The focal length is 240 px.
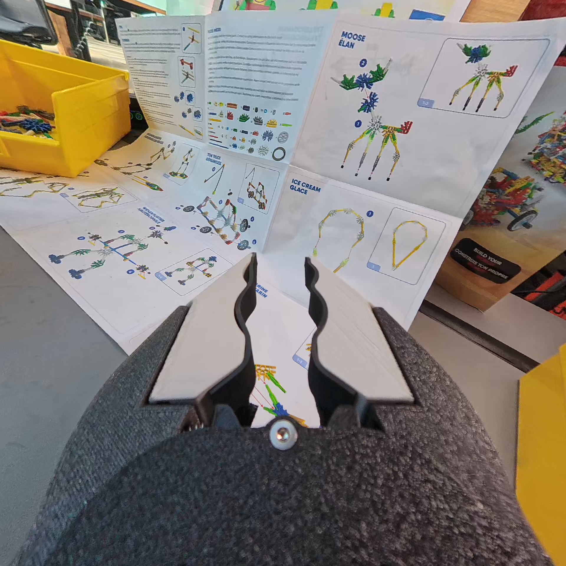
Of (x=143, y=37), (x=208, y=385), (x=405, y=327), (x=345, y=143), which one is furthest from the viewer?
(x=143, y=37)

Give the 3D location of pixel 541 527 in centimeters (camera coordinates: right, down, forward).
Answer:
(15.7, 14.9, 14.4)

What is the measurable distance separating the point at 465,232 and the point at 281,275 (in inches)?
9.75

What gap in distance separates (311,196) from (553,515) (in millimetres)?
302

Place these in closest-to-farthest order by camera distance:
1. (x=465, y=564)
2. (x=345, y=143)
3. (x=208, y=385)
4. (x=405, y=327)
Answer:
(x=465, y=564) < (x=208, y=385) < (x=405, y=327) < (x=345, y=143)

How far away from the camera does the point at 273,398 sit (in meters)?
0.181

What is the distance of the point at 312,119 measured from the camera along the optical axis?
257mm

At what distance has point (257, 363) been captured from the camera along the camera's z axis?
198mm

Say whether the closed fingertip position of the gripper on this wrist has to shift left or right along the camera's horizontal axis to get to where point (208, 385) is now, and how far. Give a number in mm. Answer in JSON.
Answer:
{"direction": "left", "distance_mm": 21}

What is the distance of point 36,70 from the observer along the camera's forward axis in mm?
444

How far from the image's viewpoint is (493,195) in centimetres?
27.9

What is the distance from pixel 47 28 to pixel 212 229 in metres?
3.804

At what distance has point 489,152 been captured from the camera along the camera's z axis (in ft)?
0.665

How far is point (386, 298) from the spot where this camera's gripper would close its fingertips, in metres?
0.132

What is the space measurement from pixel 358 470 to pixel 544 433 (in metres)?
0.245

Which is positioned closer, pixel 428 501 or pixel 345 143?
pixel 428 501

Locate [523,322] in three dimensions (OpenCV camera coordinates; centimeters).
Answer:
(33.9, 5.5, 33.5)

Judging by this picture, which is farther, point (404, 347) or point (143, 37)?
point (143, 37)

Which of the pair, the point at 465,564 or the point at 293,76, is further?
the point at 293,76

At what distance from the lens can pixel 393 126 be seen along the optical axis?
0.230 m

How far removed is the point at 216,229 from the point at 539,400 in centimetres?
38.3

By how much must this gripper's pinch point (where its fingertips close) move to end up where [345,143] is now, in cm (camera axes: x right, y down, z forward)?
(6.5, -13.2, 9.7)

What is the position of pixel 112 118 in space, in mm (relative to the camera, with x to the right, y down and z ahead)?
(-306, -295, 427)

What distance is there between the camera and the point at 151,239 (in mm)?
285

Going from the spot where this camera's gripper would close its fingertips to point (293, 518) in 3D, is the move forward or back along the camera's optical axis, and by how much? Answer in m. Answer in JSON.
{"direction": "back", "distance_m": 0.112}

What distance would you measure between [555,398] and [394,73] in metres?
0.315

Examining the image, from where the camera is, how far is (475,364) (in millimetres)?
257
